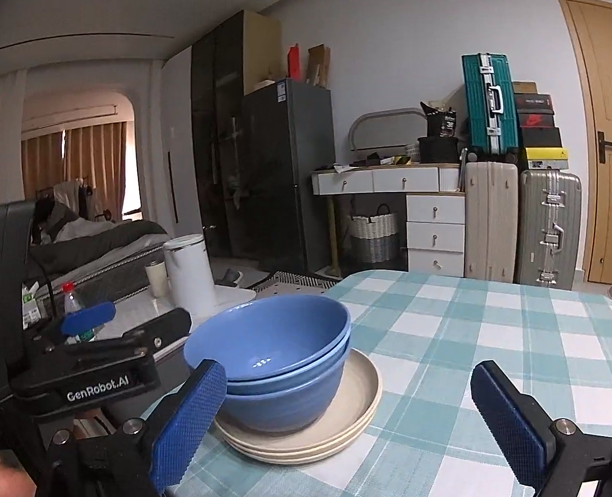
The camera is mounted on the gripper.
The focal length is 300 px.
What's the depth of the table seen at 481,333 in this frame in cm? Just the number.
41.9
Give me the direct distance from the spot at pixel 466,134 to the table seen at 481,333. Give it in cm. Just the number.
149.6
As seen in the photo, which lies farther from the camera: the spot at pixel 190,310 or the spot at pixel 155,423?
spot at pixel 190,310
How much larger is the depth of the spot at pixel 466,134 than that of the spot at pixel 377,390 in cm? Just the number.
120.5
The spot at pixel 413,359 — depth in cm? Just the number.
39.0
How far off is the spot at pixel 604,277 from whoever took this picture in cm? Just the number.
128.4
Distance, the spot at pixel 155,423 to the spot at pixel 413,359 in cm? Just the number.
39.4
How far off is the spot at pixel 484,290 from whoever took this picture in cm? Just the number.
57.0
